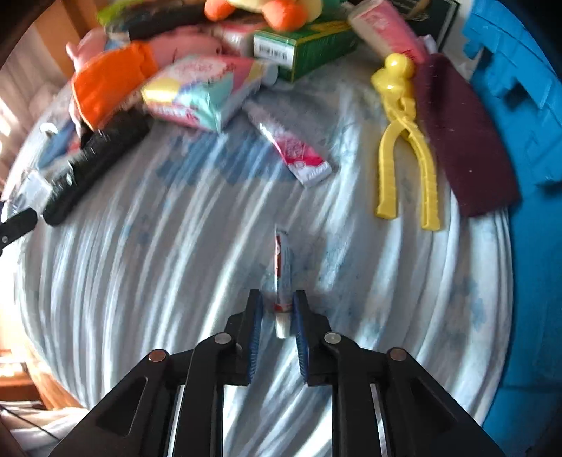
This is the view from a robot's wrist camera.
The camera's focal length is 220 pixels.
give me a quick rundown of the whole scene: Two black gripper fingers point at a thin, pale stick-like item lying on a wrinkled grey-blue cloth. Further back there's a clutter of colourful items, including a yellow figure with long legs, a pink and white packet and a green box. A bright blue plastic object runs down the right side.
Need to know the nearer one: the spot at (439, 171) or the spot at (349, 94). The spot at (439, 171)
depth of the small tube at (282, 281)
Report lengths in cm. 12.2 cm
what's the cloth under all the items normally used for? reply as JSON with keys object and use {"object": "cloth", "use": "covering and protecting a surface"}
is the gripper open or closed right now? The gripper is open, with a gap between its two black fingers.
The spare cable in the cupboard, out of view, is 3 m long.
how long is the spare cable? The spare cable is 3 m long.
